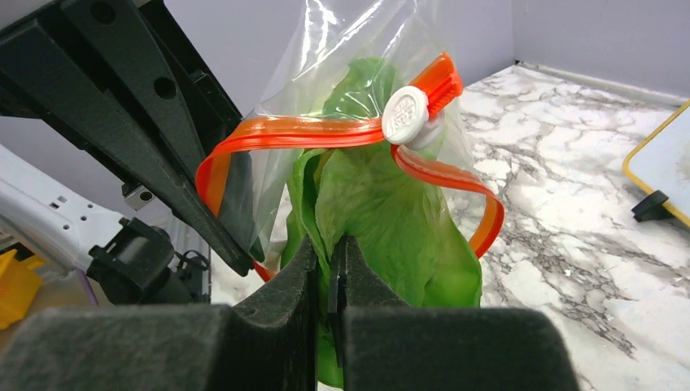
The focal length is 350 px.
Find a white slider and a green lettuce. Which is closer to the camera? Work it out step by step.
White slider: at (399, 132), depth ≈ 10.0 cm
Green lettuce: at (358, 199), depth ≈ 12.8 cm
Compare the depths: 10.0 < 12.8
Closer: white slider
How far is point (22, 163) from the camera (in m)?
0.38
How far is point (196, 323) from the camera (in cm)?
3.3
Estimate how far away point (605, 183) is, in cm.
42.9
